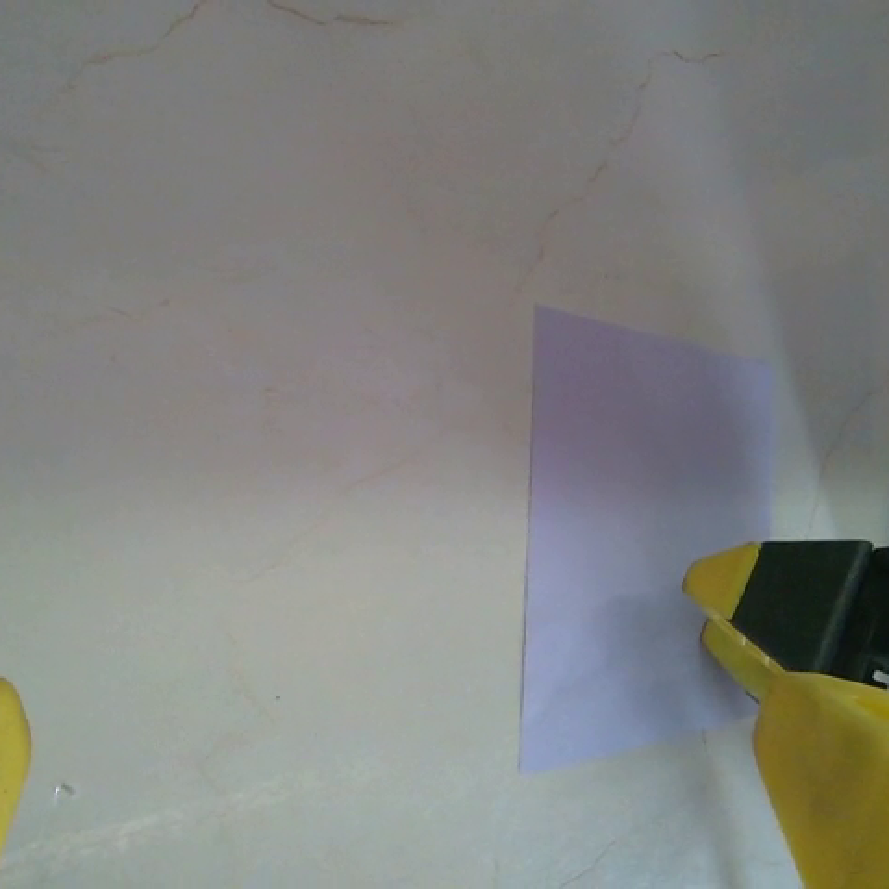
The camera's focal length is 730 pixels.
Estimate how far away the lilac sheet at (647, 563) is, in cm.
35.2
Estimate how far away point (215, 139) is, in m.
0.230
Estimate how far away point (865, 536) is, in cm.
48.4
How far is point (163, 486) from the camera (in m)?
0.218
